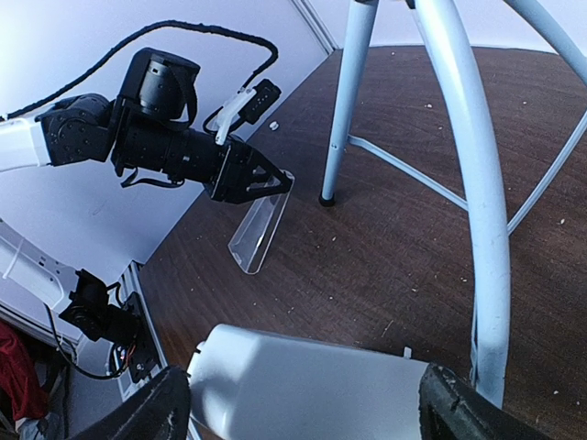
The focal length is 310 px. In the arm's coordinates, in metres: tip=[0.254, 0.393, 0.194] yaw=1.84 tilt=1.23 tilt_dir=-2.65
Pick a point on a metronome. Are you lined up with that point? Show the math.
Metronome: pixel (303, 385)
Where the gripper would land, going straight down: (313, 387)
Offset right in the picture ≈ -0.003 m
Offset up in the picture ≈ 0.001 m
Picture right, in the arm's axes = (cos(yaw), sin(yaw)) = (cos(1.84), sin(1.84)) = (-0.266, 0.964)
Picture up, in the arm's axes = (-sin(yaw), cos(yaw)) = (-0.964, -0.266)
Move = offset right × picture right + offset up × picture up = -0.003 × (-0.266, 0.964) + 0.001 × (-0.964, -0.266) = (0.000, -0.003) m
Goal = tip + move = (0.254, 0.393) + (0.000, -0.003) = (0.254, 0.390) m
Distance to move = √(0.000² + (-0.003)²) = 0.003 m
Lined up (within 0.02 m)? 0.003 < 0.02, so yes
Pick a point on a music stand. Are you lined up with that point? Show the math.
Music stand: pixel (477, 183)
Where the gripper would land, going straight down: (313, 387)
Offset right in the picture ≈ 0.072 m
Offset up in the picture ≈ 0.042 m
Picture right, in the arm's axes = (cos(yaw), sin(yaw)) = (cos(1.84), sin(1.84)) = (-0.266, 0.964)
Picture up, in the arm's axes = (-sin(yaw), cos(yaw)) = (-0.964, -0.266)
Move = offset right × picture right + offset up × picture up = 0.072 × (-0.266, 0.964) + 0.042 × (-0.964, -0.266) = (-0.060, 0.058) m
Goal = tip + move = (0.254, 0.393) + (-0.060, 0.058) = (0.194, 0.451) m
Distance to move = √((-0.060)² + 0.058²) = 0.083 m
Lined up (within 0.02 m)? 0.083 ≥ 0.02, so no
